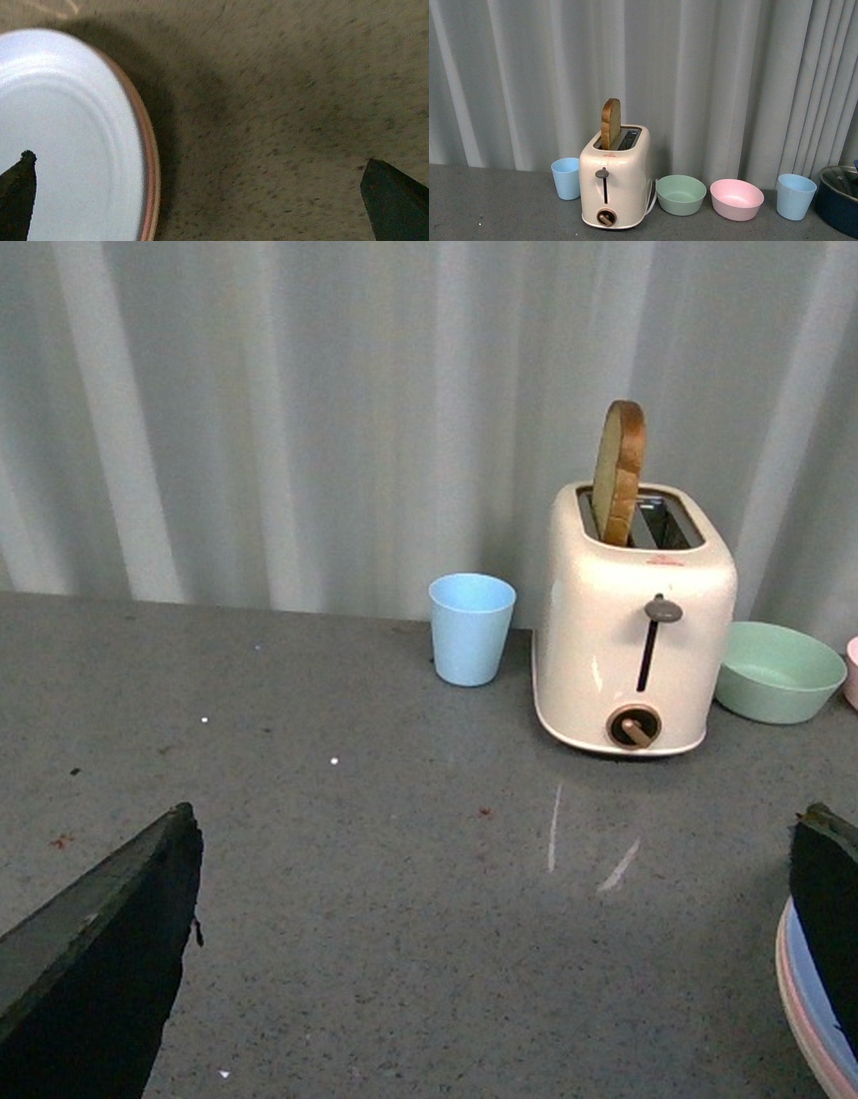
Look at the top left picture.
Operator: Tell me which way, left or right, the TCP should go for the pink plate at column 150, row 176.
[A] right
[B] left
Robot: B
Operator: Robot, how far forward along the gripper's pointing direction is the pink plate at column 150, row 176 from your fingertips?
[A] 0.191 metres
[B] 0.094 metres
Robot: B
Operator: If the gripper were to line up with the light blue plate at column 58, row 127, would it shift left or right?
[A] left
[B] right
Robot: A
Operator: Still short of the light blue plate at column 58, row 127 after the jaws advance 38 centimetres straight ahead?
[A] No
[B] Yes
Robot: A
